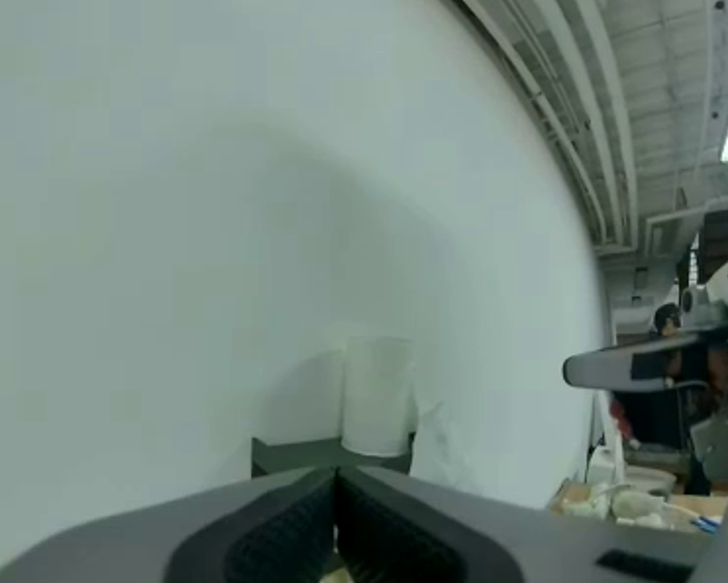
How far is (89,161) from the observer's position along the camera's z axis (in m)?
0.159

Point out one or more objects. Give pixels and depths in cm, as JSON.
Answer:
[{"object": "roll", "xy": [379, 393], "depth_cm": 25.5}]

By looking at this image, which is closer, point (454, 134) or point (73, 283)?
point (73, 283)

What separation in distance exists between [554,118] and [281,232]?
176.3cm

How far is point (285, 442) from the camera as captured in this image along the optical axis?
0.232 metres

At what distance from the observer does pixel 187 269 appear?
0.662ft

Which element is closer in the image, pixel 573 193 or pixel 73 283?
pixel 73 283

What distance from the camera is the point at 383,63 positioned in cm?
45.3

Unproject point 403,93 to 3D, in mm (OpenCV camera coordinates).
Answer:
(73, -343, 474)

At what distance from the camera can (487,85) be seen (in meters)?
0.893

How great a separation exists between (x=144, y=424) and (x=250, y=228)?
0.178m

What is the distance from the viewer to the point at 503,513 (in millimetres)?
66

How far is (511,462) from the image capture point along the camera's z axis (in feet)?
1.860

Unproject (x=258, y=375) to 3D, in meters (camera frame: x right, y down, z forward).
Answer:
(-0.087, 0.069, 0.227)

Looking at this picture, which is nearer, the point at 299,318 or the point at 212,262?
the point at 212,262

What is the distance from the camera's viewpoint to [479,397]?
1.569ft

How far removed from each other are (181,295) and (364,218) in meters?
0.219

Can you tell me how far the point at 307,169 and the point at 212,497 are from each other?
299 millimetres
